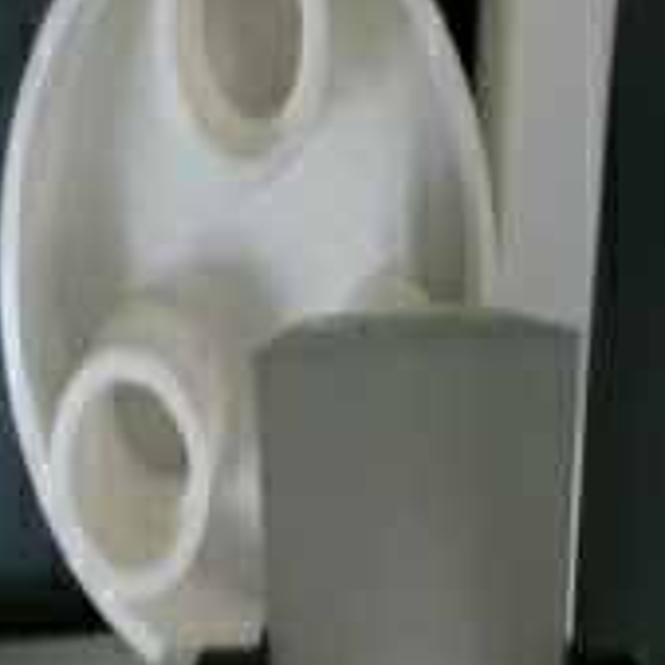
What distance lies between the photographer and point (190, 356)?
0.483 ft

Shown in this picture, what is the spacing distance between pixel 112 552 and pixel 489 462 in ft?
0.326

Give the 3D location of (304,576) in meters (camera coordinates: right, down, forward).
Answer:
(-0.003, 0.017, 0.078)

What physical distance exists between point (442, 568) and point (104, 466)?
4.04 inches

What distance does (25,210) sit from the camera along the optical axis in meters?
0.139

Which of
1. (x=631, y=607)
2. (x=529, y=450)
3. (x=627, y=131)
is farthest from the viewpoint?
(x=631, y=607)

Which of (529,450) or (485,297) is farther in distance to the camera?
(485,297)

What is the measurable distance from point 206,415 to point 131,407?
2.5 centimetres

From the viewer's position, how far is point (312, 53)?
13.1 cm

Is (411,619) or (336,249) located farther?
(336,249)

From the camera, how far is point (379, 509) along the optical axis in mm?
77

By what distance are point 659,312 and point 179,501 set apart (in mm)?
129

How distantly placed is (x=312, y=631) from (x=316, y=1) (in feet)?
0.258

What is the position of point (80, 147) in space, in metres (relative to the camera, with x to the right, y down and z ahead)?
(-0.057, -0.024, 0.146)

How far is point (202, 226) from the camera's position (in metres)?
0.151

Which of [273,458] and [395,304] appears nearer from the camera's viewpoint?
[273,458]

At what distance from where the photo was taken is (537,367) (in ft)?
0.245

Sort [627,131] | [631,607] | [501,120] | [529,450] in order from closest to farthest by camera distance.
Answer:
1. [529,450]
2. [501,120]
3. [627,131]
4. [631,607]

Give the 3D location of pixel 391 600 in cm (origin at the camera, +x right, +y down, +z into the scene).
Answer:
(0.7, 1.9, 7.8)

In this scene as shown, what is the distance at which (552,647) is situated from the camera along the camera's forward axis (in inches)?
3.07

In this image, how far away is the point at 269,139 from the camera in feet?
0.452

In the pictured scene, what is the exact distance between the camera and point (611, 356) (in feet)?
0.542
